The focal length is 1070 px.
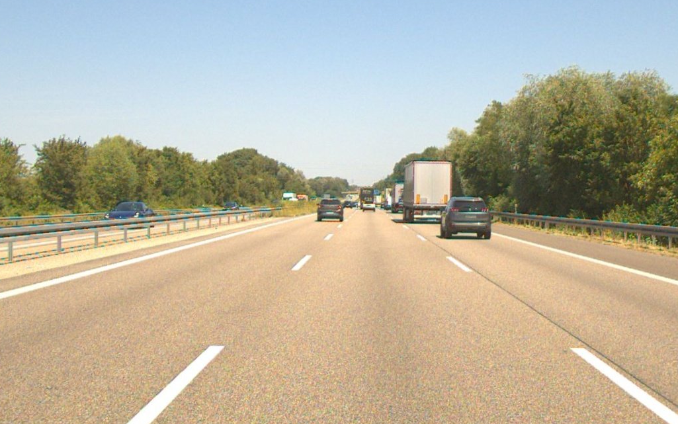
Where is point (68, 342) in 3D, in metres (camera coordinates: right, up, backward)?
(-2.83, -1.31, -11.37)

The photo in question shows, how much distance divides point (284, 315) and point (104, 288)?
4867 mm

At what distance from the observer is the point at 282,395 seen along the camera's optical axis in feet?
27.4

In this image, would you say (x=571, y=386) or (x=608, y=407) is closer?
(x=608, y=407)

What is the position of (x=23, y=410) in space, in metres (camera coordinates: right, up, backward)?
(-2.24, -1.35, -7.77)

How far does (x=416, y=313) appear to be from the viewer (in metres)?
14.3

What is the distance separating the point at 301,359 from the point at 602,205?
51.8 metres

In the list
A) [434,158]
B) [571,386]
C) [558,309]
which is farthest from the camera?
[434,158]

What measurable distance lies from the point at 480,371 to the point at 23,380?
3916 millimetres

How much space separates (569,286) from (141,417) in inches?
503

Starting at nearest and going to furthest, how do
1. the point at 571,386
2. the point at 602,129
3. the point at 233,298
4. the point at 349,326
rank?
the point at 571,386 → the point at 349,326 → the point at 233,298 → the point at 602,129

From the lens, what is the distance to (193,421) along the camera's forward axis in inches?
291

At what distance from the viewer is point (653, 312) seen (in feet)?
48.1

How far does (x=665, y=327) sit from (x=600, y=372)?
3.71 m

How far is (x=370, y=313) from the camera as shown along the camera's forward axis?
46.5 ft

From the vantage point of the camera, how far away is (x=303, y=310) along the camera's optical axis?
1459cm

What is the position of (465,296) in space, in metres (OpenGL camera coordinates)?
(2.02, -1.28, -17.00)

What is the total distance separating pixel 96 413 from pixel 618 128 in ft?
166

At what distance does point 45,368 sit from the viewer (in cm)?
967

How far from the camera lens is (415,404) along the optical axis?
26.4 feet

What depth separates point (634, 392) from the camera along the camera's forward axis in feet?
28.1

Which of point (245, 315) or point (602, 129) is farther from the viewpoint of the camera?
point (602, 129)

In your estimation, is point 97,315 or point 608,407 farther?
point 97,315
